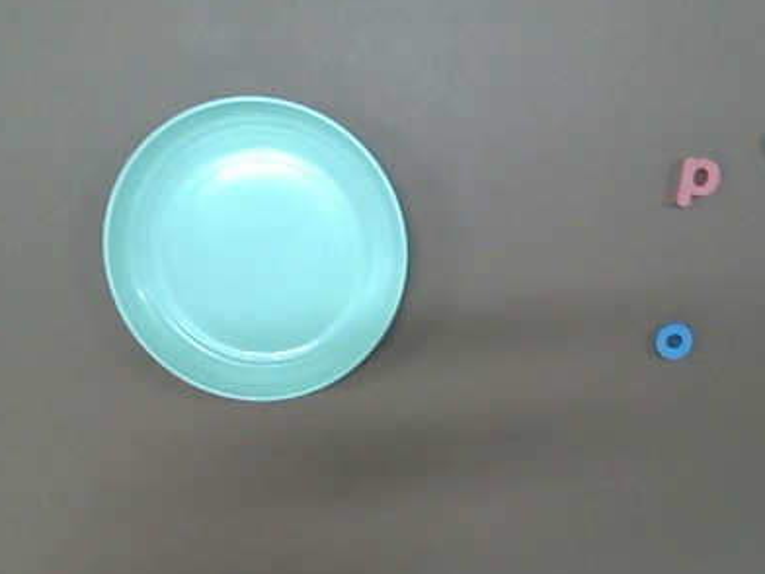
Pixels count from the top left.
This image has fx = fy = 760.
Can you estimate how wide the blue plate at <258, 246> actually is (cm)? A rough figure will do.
20 cm.

